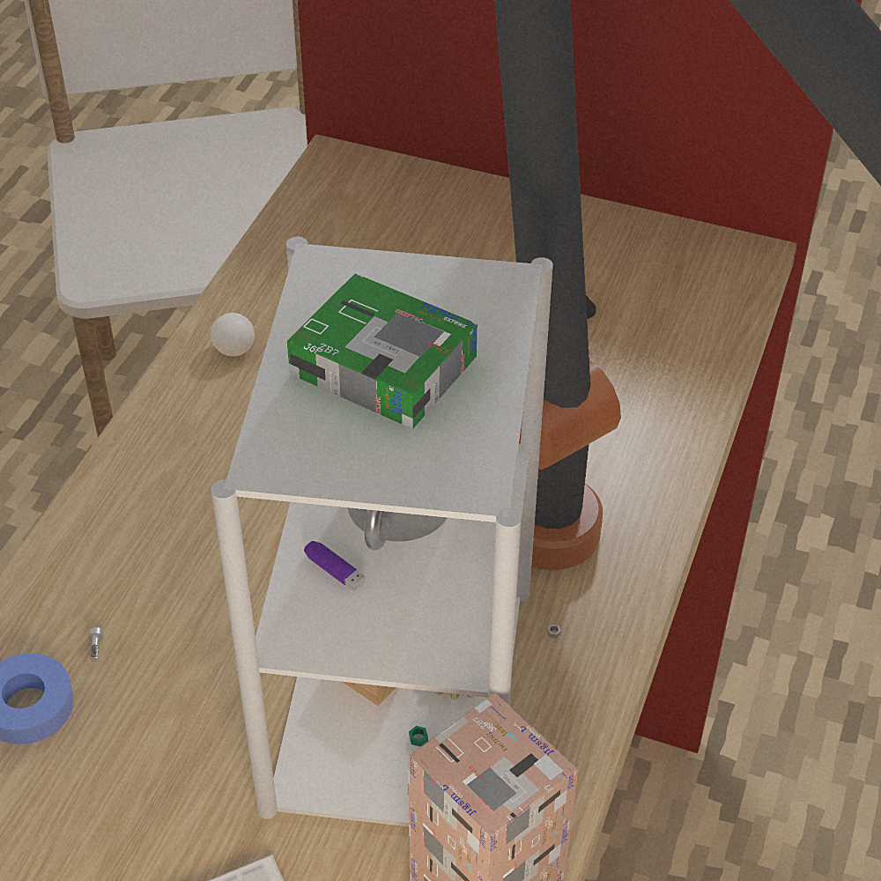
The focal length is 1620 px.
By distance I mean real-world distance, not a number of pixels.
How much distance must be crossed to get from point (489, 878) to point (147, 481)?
0.55 meters

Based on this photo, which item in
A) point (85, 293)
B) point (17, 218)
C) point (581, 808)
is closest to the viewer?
point (581, 808)

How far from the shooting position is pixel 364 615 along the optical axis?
42.16 inches

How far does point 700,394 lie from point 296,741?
1.668ft

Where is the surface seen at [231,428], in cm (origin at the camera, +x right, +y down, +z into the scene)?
(-18.6, -1.1, 143.5)

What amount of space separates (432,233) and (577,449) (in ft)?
1.50

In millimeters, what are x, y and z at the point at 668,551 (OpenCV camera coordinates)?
(189, 92, 1339)

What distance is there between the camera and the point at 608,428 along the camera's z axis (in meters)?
1.24

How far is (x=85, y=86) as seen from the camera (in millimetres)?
2448

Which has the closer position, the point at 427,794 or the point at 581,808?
the point at 427,794

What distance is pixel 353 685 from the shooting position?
4.040ft

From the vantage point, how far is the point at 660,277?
1.58m

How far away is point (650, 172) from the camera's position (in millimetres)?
1621

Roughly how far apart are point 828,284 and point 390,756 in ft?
6.58

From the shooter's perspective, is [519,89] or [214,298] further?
[214,298]

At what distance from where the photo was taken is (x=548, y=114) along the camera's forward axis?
1.06m

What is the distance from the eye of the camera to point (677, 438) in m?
1.43
